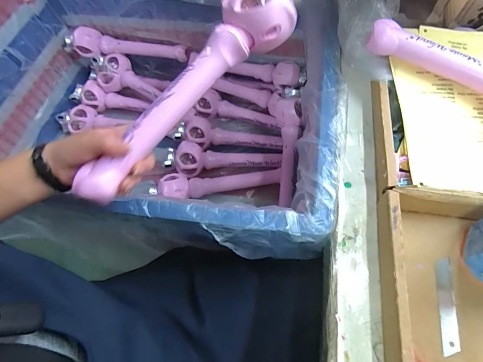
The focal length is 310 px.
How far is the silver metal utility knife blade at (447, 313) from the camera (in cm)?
34.6
